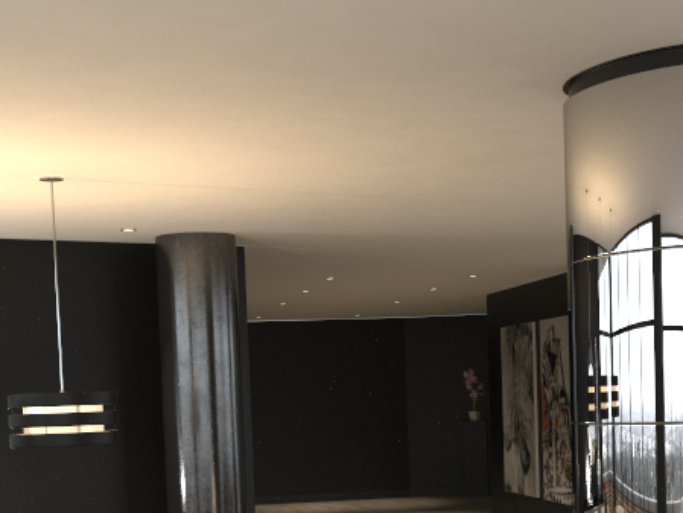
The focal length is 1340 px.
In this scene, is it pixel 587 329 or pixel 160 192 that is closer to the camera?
pixel 587 329

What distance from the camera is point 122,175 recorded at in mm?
6818

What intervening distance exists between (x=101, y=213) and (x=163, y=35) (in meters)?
3.97

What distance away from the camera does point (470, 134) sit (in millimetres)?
6060

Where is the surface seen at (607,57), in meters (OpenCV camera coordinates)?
(0.91, -0.67, 4.75)

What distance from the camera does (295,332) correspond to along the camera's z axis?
66.3ft

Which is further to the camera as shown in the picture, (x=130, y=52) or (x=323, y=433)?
(x=323, y=433)

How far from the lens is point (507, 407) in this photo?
1517cm

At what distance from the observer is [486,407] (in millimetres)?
20241

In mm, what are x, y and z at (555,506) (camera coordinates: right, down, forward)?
(2213, 2546, 13604)

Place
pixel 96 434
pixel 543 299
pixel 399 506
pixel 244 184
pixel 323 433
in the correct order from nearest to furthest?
pixel 96 434, pixel 244 184, pixel 543 299, pixel 399 506, pixel 323 433

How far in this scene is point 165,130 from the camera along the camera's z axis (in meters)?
5.73

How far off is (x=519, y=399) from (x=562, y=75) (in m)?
10.0

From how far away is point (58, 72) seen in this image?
4699 mm

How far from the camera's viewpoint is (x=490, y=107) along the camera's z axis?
18.0 feet

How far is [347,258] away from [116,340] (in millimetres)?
2470

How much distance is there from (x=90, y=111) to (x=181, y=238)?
386 centimetres

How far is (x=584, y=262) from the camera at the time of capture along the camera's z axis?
489 centimetres

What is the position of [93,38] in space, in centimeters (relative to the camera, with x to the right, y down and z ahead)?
(-76, -65, 430)

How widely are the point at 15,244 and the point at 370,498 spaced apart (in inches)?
466

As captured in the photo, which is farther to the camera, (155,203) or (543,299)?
(543,299)

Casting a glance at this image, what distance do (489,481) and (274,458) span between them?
3276 mm

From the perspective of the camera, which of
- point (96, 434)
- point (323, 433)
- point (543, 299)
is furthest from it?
point (323, 433)
